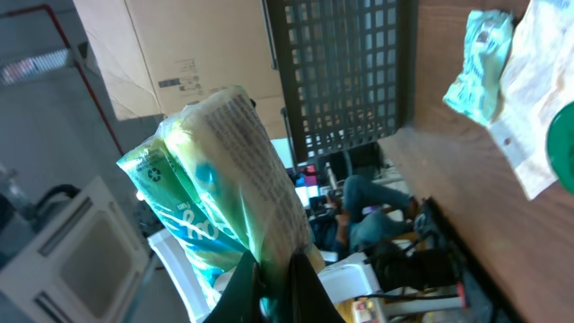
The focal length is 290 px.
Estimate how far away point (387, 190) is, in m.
2.34
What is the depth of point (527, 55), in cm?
27.9
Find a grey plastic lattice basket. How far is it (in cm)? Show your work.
Location: (339, 49)
Opposite edges: (282, 81), (404, 61)
Size in the image = √((404 − 282)² + (81 − 61)²) = 124 px
Real size ≈ 24.9 cm
Distance from the camera = focal length × real size / size in the image = 290 × 24.9 / 124 = 58.2 cm
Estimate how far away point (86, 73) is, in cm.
327.0
